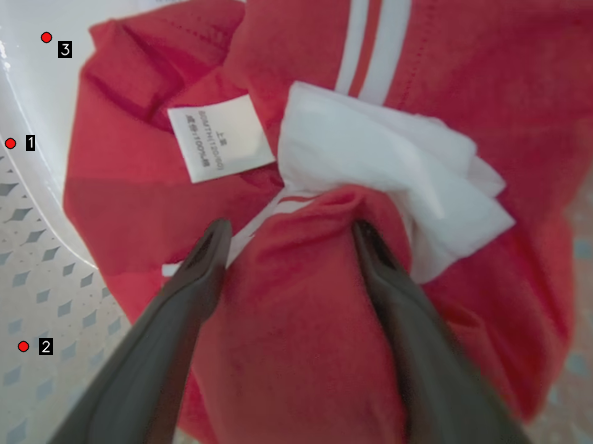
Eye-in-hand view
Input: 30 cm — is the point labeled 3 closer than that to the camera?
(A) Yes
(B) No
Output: A
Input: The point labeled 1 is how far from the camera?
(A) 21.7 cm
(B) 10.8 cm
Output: B
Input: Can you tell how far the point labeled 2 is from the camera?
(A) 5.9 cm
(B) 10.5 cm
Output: B
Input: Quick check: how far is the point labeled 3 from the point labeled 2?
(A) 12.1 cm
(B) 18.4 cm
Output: A
